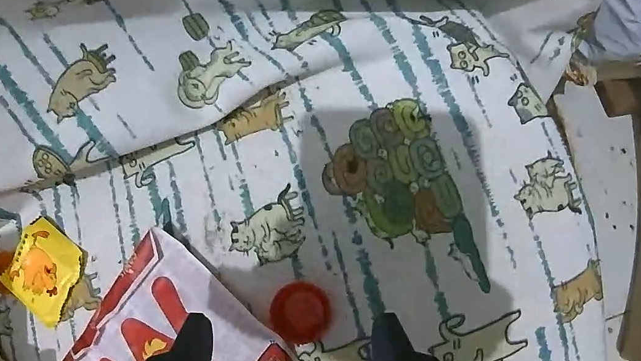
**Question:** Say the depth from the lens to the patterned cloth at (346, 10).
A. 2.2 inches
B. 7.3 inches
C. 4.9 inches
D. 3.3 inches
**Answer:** B

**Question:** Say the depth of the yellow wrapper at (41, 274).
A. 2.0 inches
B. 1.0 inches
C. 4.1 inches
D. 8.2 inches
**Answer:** D

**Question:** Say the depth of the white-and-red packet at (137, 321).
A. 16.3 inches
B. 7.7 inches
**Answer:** B

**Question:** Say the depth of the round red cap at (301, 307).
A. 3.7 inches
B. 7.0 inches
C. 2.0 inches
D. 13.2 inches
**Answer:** B

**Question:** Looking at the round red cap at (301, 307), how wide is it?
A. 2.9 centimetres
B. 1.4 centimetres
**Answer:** A

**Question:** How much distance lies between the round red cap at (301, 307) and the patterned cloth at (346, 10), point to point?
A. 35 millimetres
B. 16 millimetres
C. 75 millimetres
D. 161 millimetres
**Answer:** D

